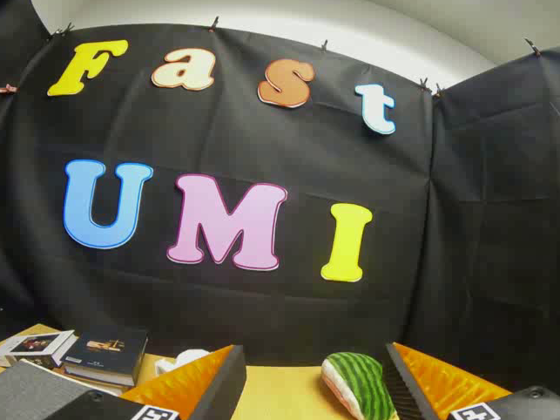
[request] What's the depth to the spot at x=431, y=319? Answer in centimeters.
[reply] Depth: 93.1 cm.
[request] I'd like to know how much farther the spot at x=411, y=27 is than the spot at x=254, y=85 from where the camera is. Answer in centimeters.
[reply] About 56.7 cm further away.
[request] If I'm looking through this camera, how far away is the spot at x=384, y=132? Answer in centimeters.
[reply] Depth: 111.4 cm.
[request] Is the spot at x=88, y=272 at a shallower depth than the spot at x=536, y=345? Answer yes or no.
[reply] No
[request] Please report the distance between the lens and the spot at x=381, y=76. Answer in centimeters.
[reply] I'd estimate 118.2 cm.
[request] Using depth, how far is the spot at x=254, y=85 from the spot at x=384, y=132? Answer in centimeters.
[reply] I'd say 57.4 cm.
